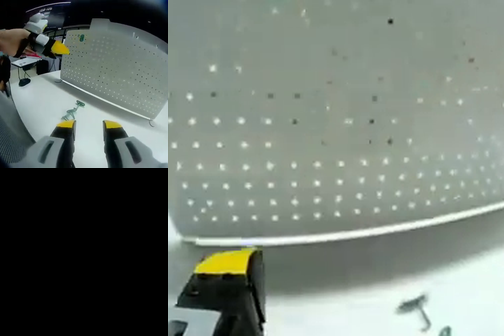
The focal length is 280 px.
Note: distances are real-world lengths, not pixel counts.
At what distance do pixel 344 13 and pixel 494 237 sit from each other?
38.1 centimetres

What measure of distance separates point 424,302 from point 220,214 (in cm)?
26.0

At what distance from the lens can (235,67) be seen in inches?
9.01

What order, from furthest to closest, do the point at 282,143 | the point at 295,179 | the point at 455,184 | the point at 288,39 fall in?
1. the point at 455,184
2. the point at 295,179
3. the point at 282,143
4. the point at 288,39

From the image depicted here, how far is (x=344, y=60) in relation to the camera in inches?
9.53

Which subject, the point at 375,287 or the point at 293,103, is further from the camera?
the point at 375,287

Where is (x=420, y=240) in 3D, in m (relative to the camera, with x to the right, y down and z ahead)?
(0.116, 0.107, 0.388)

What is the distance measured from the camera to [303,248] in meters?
0.369

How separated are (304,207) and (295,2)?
0.224m

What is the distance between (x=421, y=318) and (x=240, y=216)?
0.782 feet

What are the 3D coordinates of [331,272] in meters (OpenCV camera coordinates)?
(-0.012, 0.131, 0.341)

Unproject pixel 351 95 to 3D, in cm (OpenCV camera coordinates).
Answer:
(1.4, -6.9, 26.4)

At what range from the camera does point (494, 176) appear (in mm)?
389

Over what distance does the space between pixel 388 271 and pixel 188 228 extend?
0.261m

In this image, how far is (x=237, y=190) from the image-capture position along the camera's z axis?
30.8 centimetres

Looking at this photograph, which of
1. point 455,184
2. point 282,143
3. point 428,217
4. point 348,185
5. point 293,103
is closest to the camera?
point 293,103

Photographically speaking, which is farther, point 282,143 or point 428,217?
point 428,217

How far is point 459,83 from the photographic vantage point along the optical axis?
0.276m

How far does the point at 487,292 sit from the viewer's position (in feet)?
1.006

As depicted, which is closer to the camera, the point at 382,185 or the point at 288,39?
the point at 288,39

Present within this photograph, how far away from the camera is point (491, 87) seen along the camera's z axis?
286mm

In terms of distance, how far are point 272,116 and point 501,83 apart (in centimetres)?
26.4

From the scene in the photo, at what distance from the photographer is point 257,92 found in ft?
0.809
